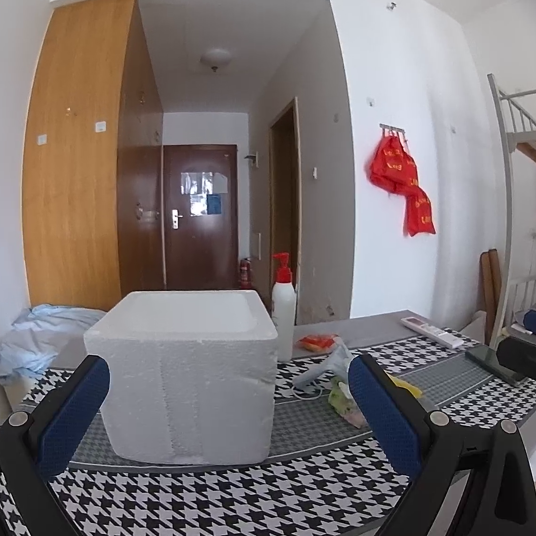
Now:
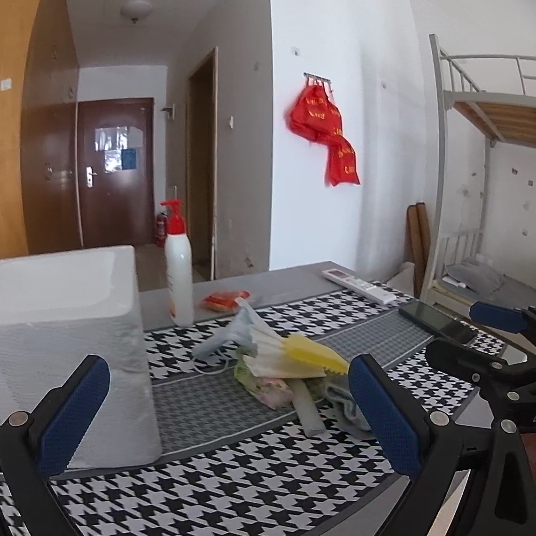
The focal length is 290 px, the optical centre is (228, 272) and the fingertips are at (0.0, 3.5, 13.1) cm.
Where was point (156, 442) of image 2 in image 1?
[268, 443]
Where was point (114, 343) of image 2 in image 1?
[263, 359]
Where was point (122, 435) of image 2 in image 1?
[245, 433]
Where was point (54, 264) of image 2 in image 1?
[192, 298]
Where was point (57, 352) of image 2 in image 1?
[218, 364]
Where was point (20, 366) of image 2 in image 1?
[182, 374]
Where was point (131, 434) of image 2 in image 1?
[255, 432]
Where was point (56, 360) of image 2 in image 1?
[215, 370]
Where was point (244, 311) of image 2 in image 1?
[340, 348]
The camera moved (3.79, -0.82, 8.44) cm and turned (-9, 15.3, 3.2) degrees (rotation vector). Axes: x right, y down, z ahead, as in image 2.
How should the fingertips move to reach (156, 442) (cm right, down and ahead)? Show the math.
Same point in image 1: (268, 443)
Lens distortion: large, but it has little effect on this depth
Without the rotation = (268, 443) rotated by (9, -15.3, -3.2) degrees = (197, 385)
Shift in y = 385 − 442 = -57 px
Pixels from centre = 385 − 272 = 113 px
Depth = (focal length × move down − pixels from centre × move ahead) / shift = (290 × (-0.82) − 113 × 8.44) / (-57) = (-237.8 − 953.72) / (-57) = -1191.52 / (-57) = 20.9 cm
Right of the camera ≈ -6.0 cm
Down from the camera ≈ 14.3 cm
From the fingertips = (right, down, depth) − fingertips = (-6.0, 14.3, 20.9) − (0.0, 3.5, 13.1) = (-6.0, 10.8, 7.8) cm
Between the fingers? no
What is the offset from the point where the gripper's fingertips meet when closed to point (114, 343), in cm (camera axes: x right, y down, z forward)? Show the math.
Same point in image 1: (263, 359)
Lens distortion: too large to triangulate
Depth by eye ≈ 16.8 cm
Right of the camera ≈ -7.1 cm
Down from the camera ≈ 4.4 cm
From the fingertips = (right, down, depth) − fingertips = (-7.1, 4.4, 16.8) − (0.0, 3.5, 13.1) = (-7.1, 0.9, 3.7) cm
Between the fingers? no
